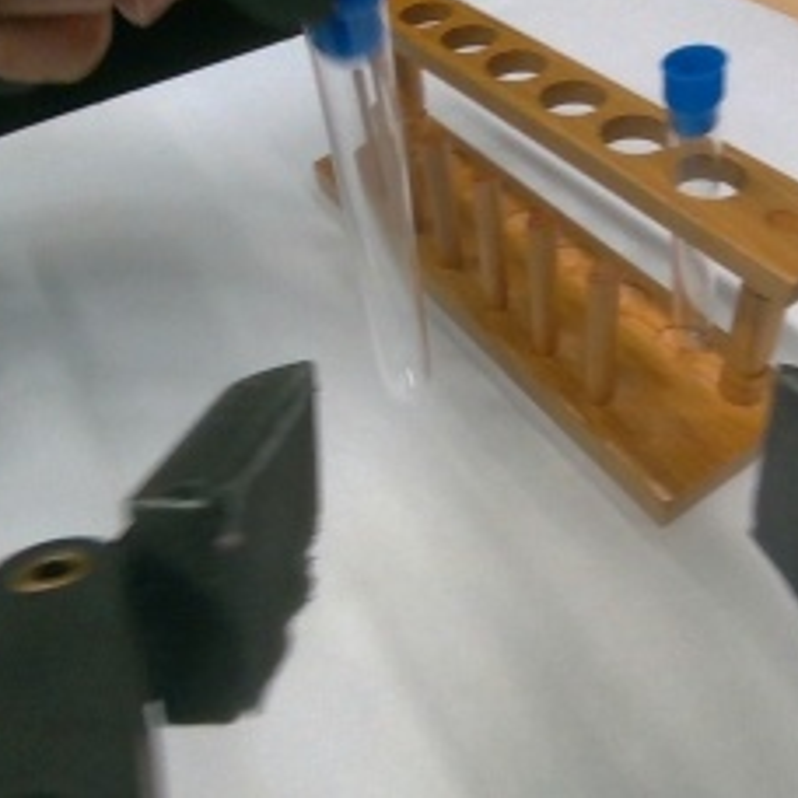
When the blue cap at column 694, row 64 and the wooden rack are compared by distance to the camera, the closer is the blue cap.
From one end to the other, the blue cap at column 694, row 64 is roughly 0.8 inches.
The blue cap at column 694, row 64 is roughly 0.5 inches across.
